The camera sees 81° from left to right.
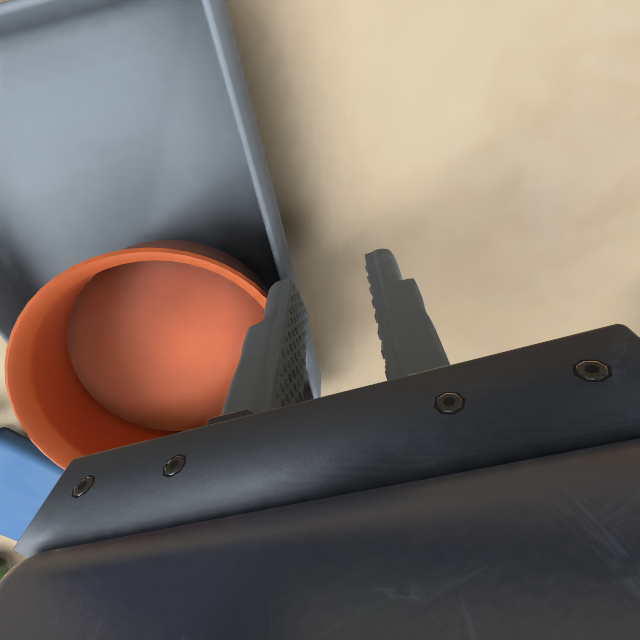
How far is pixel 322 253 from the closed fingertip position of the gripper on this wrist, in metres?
0.044

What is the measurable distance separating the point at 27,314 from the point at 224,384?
98mm

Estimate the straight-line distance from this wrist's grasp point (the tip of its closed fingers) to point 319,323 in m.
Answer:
0.065

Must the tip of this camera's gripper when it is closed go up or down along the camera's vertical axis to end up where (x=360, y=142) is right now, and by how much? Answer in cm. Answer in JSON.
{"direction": "up", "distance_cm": 6.4}

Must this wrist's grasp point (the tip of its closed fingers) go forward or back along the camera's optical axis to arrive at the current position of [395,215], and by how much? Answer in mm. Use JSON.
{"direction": "forward", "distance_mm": 27}

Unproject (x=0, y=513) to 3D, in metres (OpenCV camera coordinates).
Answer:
(-0.264, 0.160, 0.311)

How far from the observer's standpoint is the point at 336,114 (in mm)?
159

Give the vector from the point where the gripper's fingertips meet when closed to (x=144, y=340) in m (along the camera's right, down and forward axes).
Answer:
(-0.096, 0.024, 0.038)

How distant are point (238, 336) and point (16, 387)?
95mm

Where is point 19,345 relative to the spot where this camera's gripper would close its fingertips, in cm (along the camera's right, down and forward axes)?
(-12.0, 2.4, -1.3)

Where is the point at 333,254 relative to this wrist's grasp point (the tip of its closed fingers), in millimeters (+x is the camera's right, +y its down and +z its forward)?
(1, -20, 39)

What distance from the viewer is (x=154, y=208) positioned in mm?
179

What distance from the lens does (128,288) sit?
18.3 cm

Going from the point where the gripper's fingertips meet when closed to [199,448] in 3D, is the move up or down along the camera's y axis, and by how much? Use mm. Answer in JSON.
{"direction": "down", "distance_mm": 38}

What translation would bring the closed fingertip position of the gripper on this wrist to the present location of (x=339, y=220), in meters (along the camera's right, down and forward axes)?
(0.003, -0.035, 0.029)

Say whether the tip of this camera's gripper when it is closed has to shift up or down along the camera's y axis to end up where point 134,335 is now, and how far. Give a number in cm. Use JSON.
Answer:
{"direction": "down", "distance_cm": 2.2}

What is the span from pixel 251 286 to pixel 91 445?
10.9 cm

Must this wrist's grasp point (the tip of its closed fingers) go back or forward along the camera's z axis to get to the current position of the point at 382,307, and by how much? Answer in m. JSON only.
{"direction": "back", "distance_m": 0.043}

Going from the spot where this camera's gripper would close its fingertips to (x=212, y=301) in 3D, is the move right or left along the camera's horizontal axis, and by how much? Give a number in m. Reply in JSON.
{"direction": "left", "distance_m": 0.062}

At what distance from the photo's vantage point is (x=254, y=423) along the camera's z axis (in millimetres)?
71
